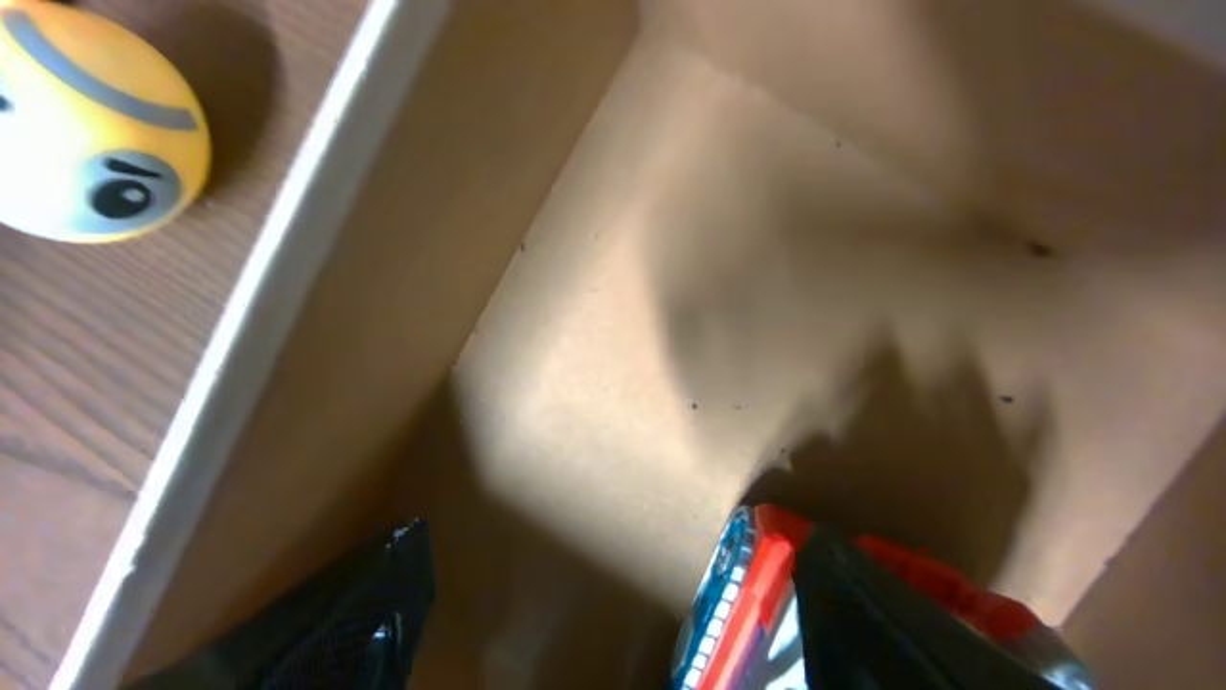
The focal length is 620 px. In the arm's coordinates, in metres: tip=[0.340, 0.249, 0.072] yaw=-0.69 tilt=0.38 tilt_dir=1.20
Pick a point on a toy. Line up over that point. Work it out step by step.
Toy: pixel (104, 131)
Going straight down, the gripper lands at: (643, 448)
Gap right in the picture ≈ -0.127 m
Gap up in the picture ≈ 0.080 m
Picture right, in the arm's axes = (cos(yaw), sin(yaw)) = (cos(-0.69), sin(-0.69)) = (0.771, -0.637)
Picture up, in the arm's axes = (-sin(yaw), cos(yaw)) = (0.637, 0.771)
Move = gap right · picture right + gap up · picture up = -0.127 · (0.771, -0.637) + 0.080 · (0.637, 0.771) = (-0.047, 0.143) m
Target = tip + move = (0.340, 0.249) + (-0.047, 0.143) = (0.293, 0.392) m
Distance to move = √((-0.047)² + 0.143²) = 0.151 m
Lined up to begin with (within 0.02 m)? 0.151 ≥ 0.02, so no
